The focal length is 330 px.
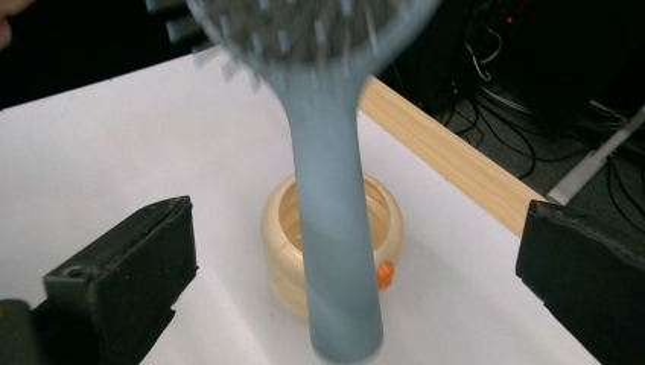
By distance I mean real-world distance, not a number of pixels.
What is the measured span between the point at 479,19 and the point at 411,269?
138.3 centimetres

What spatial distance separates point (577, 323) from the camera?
0.072 m

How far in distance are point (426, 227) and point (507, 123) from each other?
4.677ft

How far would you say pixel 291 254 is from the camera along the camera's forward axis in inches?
8.20

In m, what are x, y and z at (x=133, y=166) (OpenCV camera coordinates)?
(-0.213, -0.018, 0.371)

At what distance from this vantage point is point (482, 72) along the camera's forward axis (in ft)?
4.775

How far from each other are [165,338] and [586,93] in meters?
1.410

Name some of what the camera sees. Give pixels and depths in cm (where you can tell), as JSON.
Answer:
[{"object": "cup", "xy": [391, 228], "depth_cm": 22.4}, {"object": "hairbrush handle", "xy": [335, 221]}]

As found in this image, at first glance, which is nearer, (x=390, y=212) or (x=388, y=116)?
(x=390, y=212)

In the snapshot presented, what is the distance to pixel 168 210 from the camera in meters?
0.078

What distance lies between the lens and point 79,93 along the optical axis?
0.445 meters

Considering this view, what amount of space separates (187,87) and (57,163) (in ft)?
0.605

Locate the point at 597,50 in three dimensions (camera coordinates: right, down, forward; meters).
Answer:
(0.892, -0.427, 1.066)

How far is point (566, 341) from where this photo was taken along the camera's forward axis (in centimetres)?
27.8

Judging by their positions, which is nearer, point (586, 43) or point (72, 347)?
point (72, 347)

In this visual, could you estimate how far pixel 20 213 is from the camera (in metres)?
0.326

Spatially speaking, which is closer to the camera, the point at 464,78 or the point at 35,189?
the point at 35,189

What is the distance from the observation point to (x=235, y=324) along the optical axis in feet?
0.893
